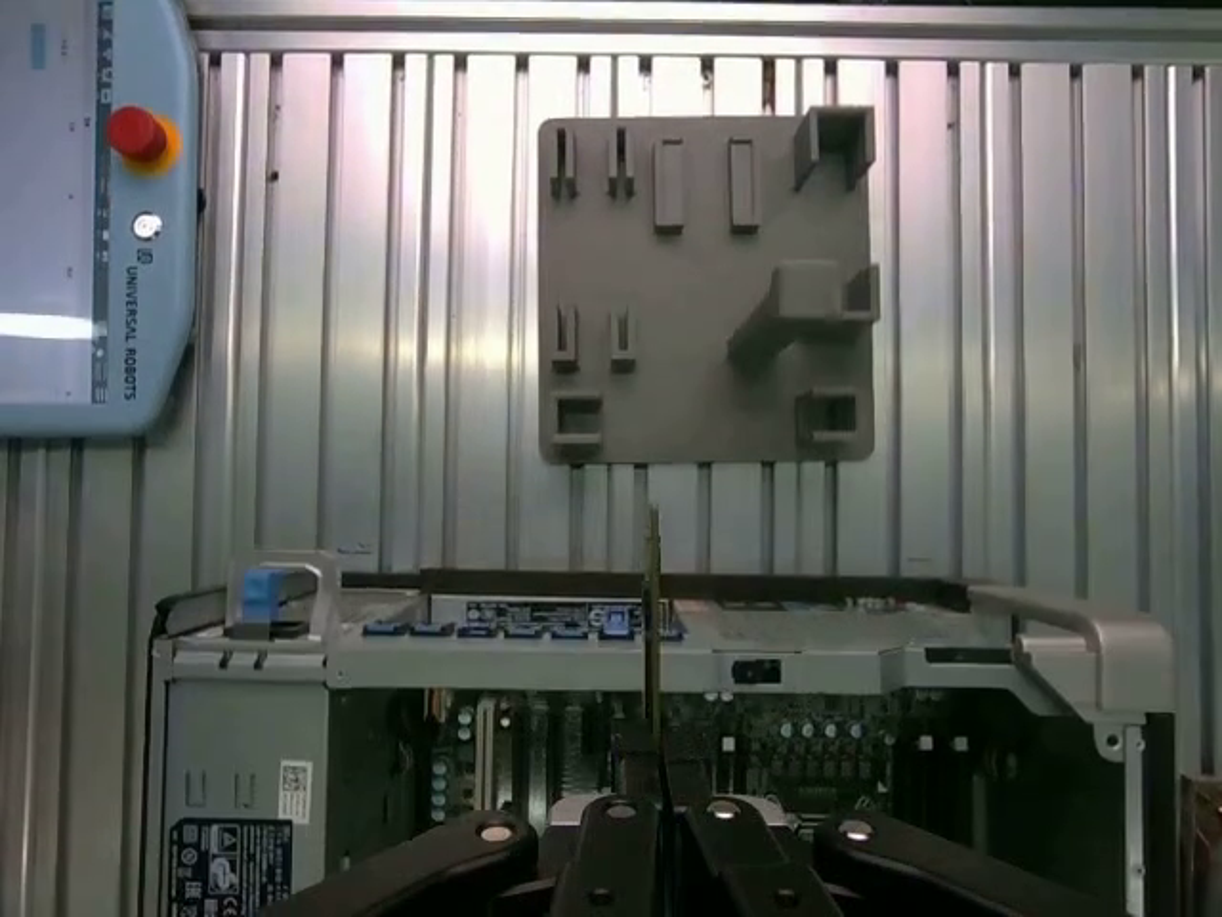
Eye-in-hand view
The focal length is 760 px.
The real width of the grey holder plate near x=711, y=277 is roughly 20.1 centimetres.
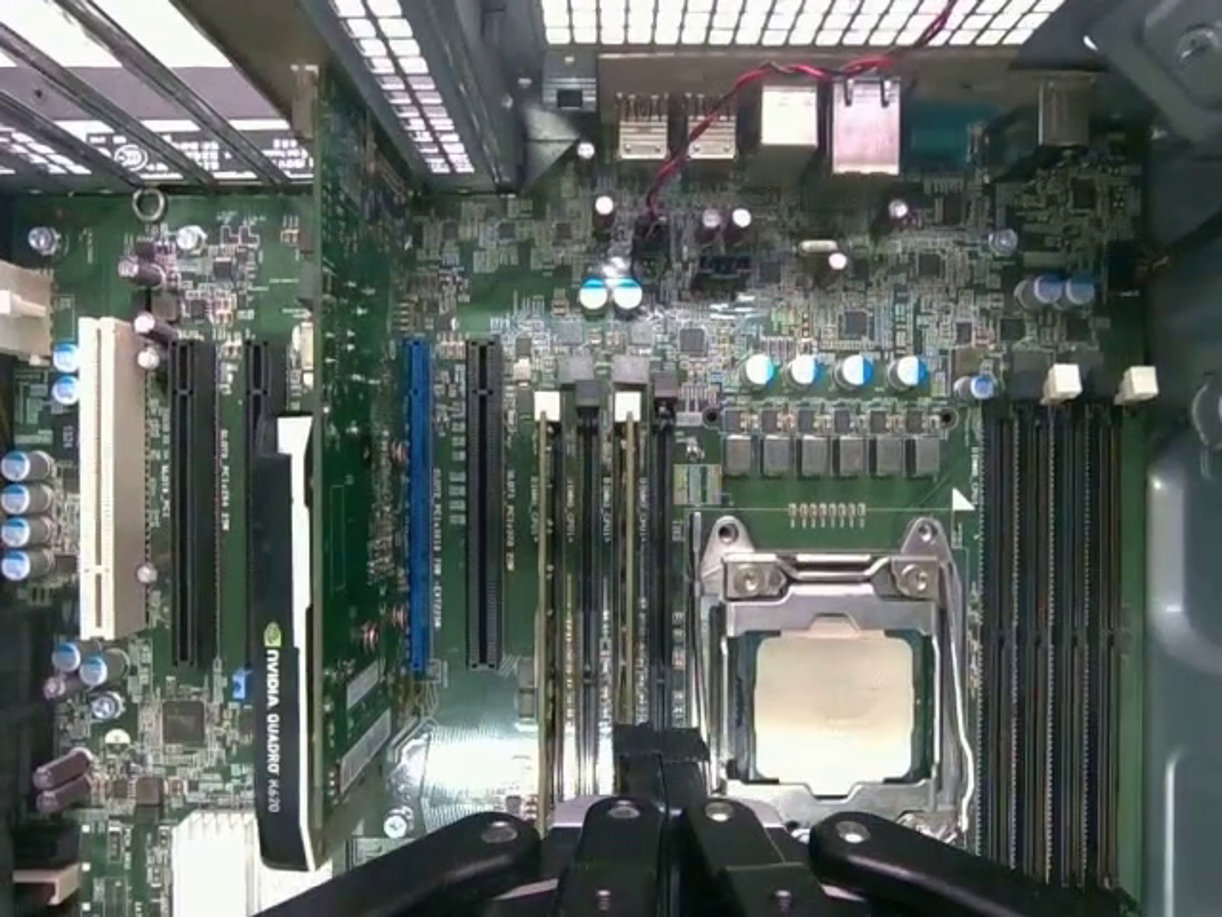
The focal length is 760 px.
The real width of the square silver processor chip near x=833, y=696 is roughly 4.4 centimetres.
